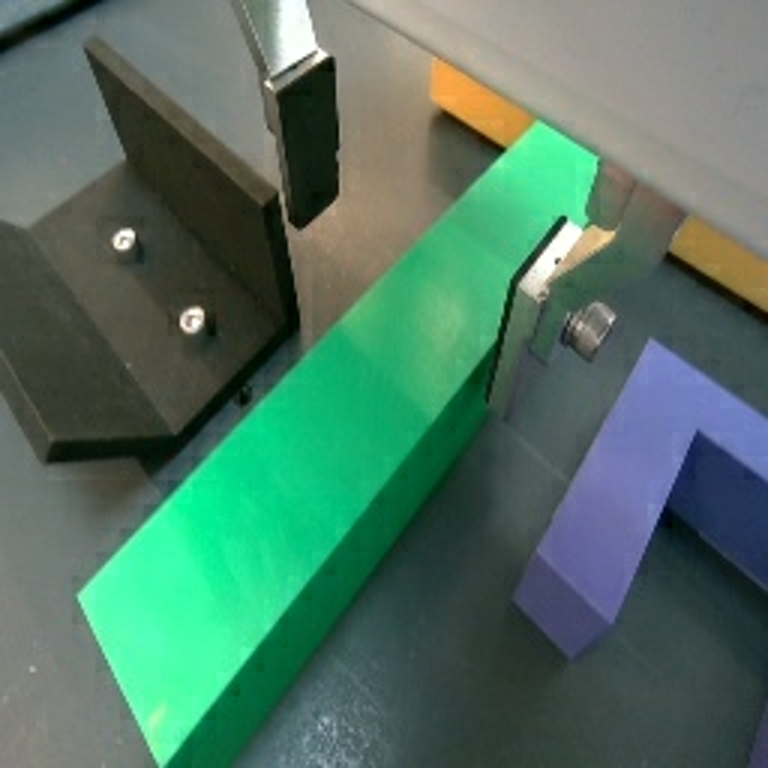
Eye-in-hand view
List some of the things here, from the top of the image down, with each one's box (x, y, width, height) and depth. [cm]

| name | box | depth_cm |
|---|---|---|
| black metal bracket | [0, 39, 297, 423] | 18.2 |
| orange block | [432, 60, 336, 252] | 18.3 |
| green rectangular block | [81, 126, 513, 642] | 10.3 |
| purple angular block | [516, 342, 252, 315] | 12.6 |

